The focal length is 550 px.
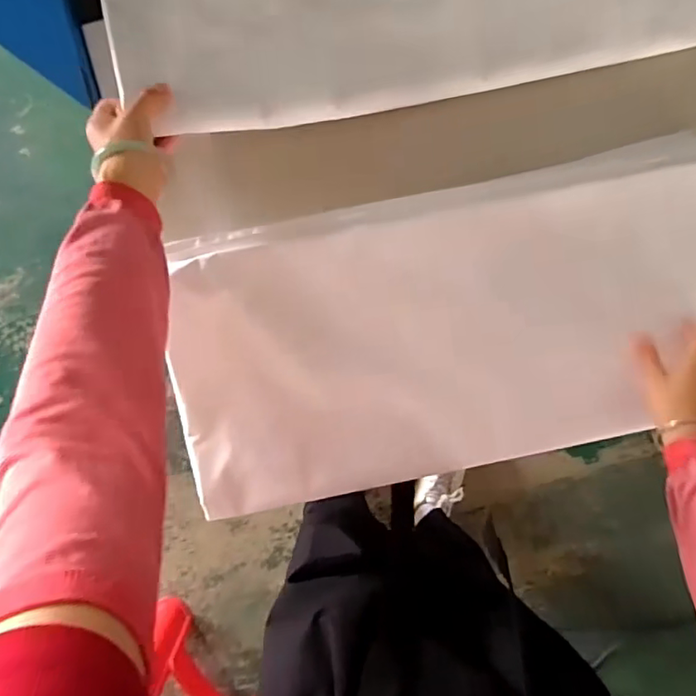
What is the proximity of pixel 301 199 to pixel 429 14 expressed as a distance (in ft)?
0.808

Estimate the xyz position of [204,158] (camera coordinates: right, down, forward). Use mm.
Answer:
(-158, -211, 592)

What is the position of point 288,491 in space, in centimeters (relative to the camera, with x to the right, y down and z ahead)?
(-6.1, 14.6, 59.9)

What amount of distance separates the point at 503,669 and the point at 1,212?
1.336m

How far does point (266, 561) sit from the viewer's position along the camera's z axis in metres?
1.331

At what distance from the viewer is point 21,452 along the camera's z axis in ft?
1.027

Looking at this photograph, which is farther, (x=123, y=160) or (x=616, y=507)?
(x=616, y=507)

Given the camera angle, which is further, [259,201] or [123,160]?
[259,201]

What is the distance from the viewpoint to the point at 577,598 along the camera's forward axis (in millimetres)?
1311

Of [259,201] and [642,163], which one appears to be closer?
[642,163]

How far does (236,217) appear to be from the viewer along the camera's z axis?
636mm

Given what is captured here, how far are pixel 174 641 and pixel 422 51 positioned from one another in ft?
4.168

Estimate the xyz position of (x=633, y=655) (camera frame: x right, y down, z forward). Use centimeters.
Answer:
(63.2, 66.9, 128.3)

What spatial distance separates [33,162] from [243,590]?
1.097 metres

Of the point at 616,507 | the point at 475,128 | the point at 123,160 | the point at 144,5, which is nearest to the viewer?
the point at 123,160

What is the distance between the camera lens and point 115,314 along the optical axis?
0.387 m

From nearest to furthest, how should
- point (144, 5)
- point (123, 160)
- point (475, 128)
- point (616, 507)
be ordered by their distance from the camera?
point (123, 160)
point (144, 5)
point (475, 128)
point (616, 507)

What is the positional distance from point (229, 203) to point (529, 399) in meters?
0.397

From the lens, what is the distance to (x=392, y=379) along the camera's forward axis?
582mm

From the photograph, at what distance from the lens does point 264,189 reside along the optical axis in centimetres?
63.2

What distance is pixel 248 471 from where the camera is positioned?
0.590m

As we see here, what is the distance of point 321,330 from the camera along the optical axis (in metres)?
0.577

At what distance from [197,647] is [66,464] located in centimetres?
122.5
